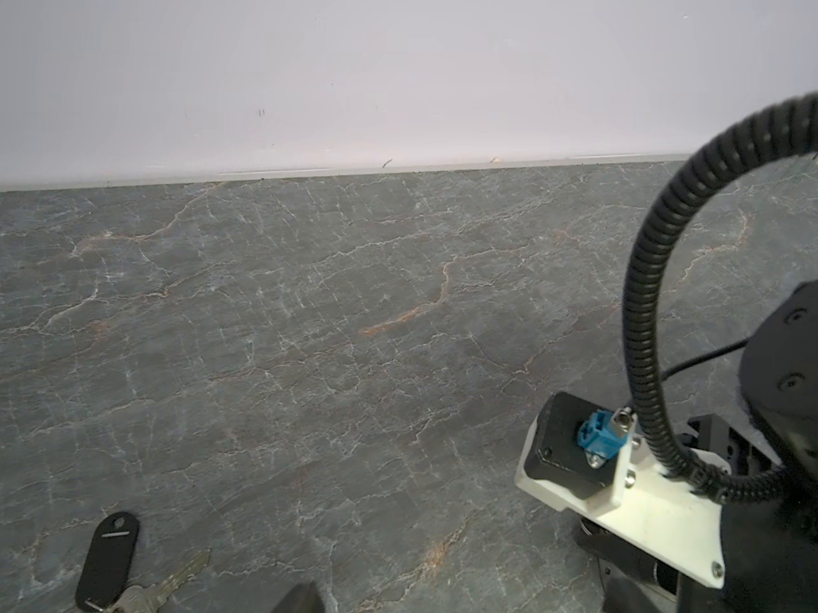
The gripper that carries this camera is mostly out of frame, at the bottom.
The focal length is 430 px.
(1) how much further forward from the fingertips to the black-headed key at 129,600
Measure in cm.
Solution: 9.2 centimetres forward.
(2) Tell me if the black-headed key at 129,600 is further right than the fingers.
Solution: No
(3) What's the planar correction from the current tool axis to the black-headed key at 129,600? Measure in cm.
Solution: 17.2 centimetres left and 12.0 centimetres down.
